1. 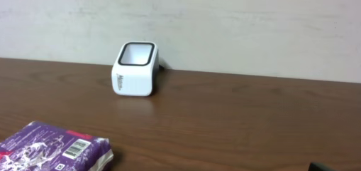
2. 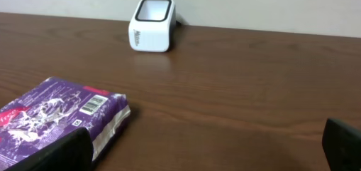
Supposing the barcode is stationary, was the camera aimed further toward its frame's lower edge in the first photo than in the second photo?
no
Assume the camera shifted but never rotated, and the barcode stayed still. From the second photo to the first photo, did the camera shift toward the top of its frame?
yes
